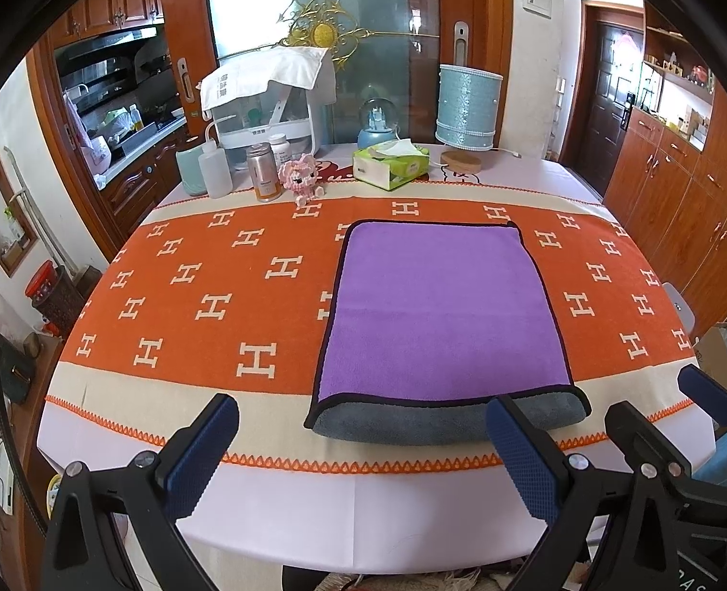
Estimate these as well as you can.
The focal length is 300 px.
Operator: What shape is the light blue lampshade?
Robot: Cylindrical
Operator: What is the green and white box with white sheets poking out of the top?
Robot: It is a box of tissues.
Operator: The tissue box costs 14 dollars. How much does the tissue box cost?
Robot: 14 dollars
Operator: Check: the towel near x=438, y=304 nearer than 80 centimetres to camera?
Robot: yes
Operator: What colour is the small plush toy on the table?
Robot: The plush toy is pink.
